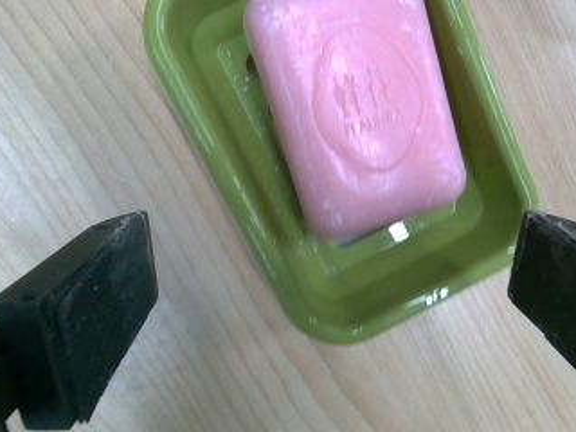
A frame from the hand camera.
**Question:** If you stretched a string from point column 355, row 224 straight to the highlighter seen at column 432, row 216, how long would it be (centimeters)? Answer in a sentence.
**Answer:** I can't answer that: there isn't a highlighter in the photo.

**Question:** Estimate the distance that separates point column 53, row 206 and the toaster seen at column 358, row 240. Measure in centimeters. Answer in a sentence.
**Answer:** I can't answer that: there isn't a toaster in the photo.

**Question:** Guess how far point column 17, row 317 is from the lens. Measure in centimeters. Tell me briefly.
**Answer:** 5.9 cm or so.

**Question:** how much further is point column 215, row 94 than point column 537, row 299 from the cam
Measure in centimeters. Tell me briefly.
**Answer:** 4.5 cm more distance.

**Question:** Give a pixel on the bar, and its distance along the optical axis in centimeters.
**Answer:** column 353, row 117, 11.2 cm

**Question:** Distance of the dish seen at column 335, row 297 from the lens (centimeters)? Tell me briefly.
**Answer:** Somewhere near 13.9 cm.

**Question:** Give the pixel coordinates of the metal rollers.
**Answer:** I can't tell, because I don't see any metal rollers.

